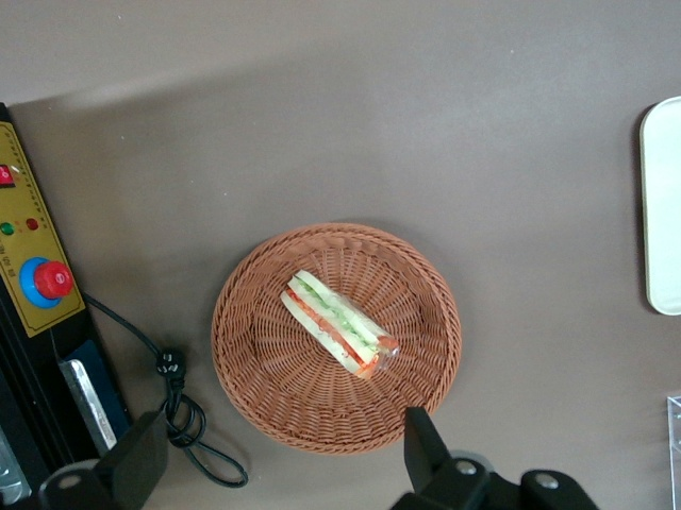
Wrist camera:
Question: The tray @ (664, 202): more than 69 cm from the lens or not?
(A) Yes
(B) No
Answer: B

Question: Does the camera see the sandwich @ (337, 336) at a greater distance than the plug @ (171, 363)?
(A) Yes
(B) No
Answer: B

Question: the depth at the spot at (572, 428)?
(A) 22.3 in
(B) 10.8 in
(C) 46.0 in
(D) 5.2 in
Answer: A

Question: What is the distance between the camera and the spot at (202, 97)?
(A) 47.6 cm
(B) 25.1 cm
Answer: A

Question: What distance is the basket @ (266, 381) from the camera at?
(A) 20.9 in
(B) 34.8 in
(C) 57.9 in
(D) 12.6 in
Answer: A

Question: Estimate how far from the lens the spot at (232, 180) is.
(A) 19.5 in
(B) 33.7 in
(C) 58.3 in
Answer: A

